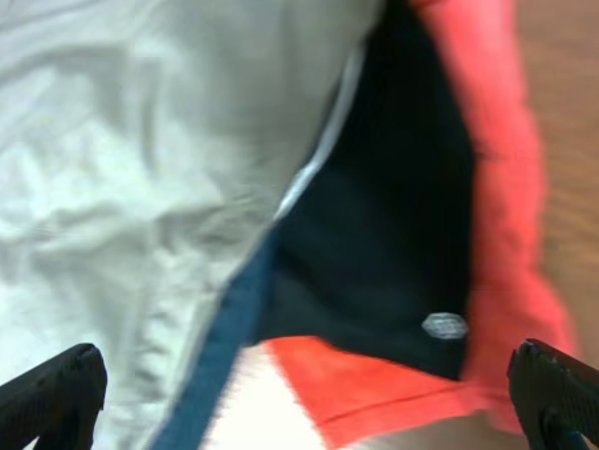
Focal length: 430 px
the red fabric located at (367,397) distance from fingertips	21.0 centimetres
